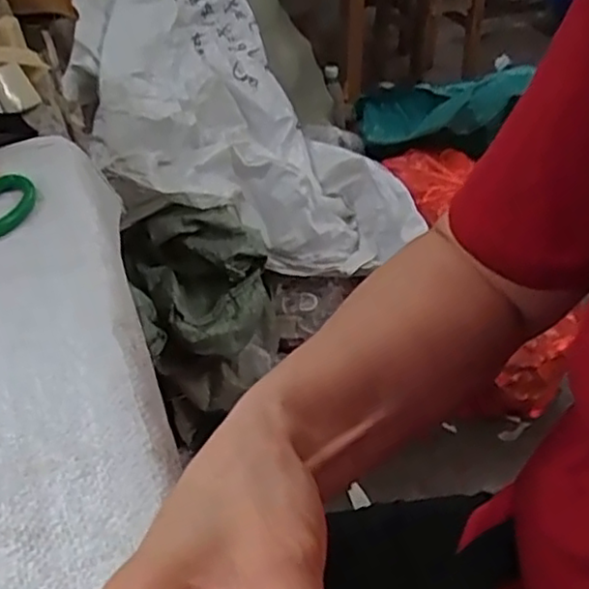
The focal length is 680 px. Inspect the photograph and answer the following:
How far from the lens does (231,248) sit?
39.86 inches

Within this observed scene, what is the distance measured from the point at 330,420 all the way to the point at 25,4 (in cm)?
72.4

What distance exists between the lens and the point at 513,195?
0.307 m

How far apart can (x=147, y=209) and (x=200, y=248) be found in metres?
0.104

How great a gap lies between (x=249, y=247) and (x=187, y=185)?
130 mm

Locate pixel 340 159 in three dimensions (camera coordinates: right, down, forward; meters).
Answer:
(0.084, -0.248, 1.268)

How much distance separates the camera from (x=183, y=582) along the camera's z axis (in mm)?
186

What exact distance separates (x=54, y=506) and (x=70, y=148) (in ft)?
1.223

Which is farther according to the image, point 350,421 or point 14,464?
point 14,464

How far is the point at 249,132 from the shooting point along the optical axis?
119.9 centimetres

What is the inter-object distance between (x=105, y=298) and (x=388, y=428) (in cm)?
21.4

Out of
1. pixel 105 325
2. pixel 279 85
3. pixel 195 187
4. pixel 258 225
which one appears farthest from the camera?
pixel 279 85

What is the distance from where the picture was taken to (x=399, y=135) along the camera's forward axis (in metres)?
1.343

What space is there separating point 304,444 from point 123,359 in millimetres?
164

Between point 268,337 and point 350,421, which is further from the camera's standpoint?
point 268,337

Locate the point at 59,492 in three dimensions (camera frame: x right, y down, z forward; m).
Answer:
(-0.107, 0.090, 0.303)

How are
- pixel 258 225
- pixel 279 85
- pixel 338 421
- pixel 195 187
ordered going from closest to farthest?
pixel 338 421, pixel 195 187, pixel 258 225, pixel 279 85

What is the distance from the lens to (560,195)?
0.950 feet

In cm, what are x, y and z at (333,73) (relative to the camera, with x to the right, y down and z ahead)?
(9.8, -57.2, 179.4)

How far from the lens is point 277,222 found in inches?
44.21

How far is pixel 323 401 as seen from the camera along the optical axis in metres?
0.262

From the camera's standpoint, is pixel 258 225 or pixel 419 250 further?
pixel 258 225

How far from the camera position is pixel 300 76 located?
1449mm
